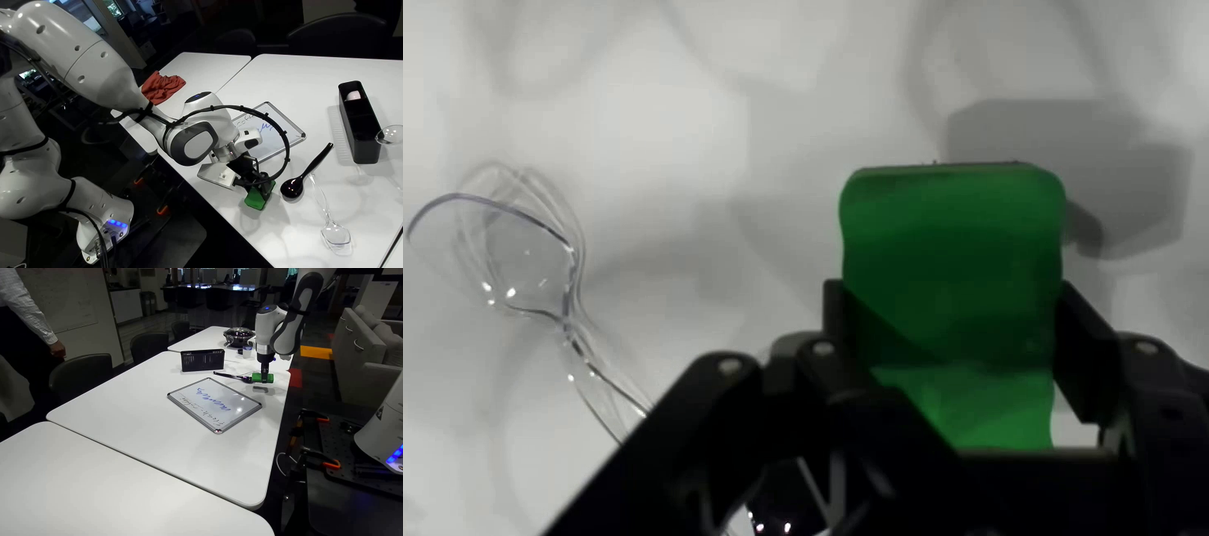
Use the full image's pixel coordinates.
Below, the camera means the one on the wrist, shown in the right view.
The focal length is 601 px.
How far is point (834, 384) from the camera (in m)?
0.11
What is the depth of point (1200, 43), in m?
0.19
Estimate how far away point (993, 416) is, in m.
0.15
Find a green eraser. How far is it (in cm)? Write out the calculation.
Position in the image: (952, 225)
Opposite edges: (857, 301), (1054, 307)
Size in the image = sqrt((1054 - 857)^2 + (307 - 301)^2) = 197 px
Physical size: about 4.9 cm
Distance = focal length * physical size / size in the image = 601 * 4.9 / 197 = 14.9 cm
